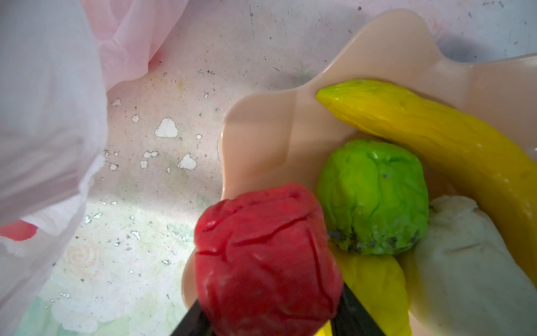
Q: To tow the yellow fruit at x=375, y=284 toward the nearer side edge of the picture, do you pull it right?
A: yes
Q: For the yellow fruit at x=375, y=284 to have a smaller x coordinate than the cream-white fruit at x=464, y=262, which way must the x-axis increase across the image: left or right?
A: right
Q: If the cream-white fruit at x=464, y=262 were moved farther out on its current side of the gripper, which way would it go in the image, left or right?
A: right
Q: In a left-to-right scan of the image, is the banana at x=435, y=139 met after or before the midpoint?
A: after
